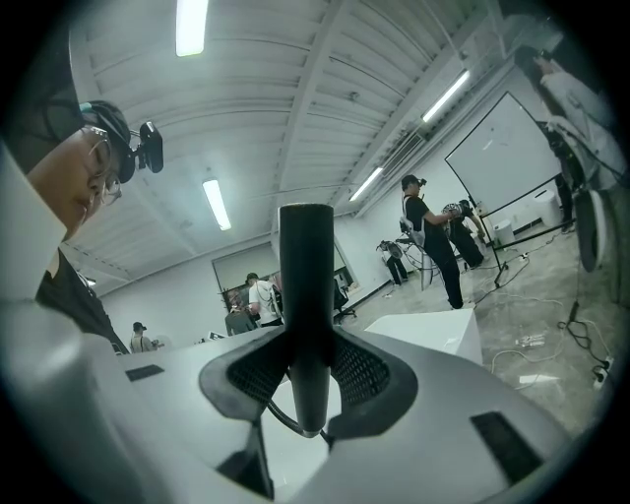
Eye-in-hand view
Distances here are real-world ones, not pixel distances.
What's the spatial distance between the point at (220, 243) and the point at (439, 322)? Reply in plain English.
The point at (220, 243) and the point at (439, 322) sit about 3.7 m from each other.

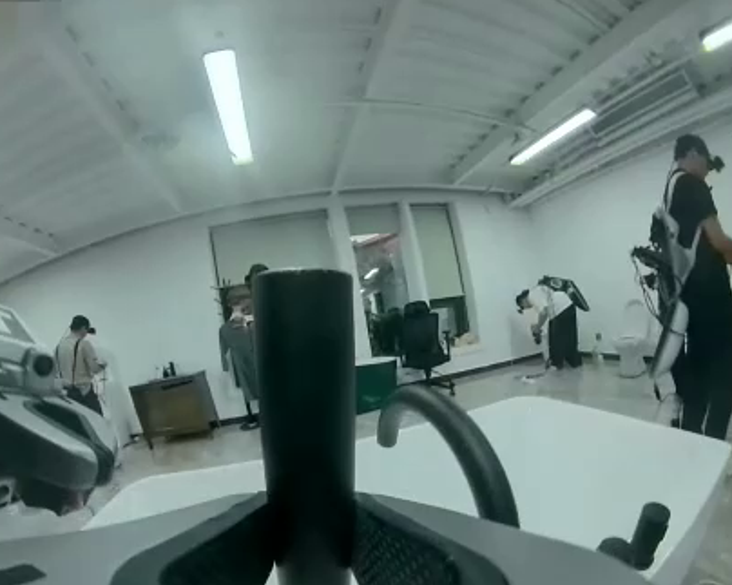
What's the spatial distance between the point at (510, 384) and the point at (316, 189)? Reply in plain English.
The point at (510, 384) and the point at (316, 189) sit about 3.1 m from each other.

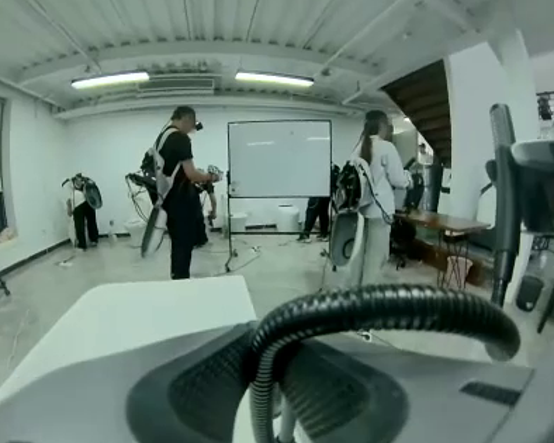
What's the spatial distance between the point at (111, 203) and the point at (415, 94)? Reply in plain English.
The point at (111, 203) and the point at (415, 94) sit about 5.6 m from each other.

